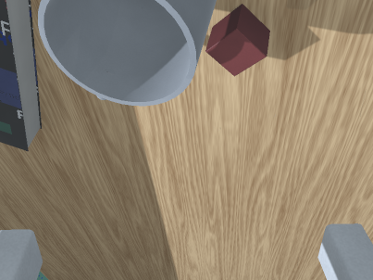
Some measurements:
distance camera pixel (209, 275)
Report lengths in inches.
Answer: It's about 27.6 in away.
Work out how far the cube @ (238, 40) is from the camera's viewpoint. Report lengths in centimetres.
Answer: 24.3 cm or so.
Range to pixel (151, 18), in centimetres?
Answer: The camera is 24.5 cm from pixel (151, 18).
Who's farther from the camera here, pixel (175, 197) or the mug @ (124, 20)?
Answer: The farther one is pixel (175, 197).
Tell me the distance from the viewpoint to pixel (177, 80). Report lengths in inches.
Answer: About 7.5 in from the camera.
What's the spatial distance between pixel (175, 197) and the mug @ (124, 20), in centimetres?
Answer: ~30.2 cm
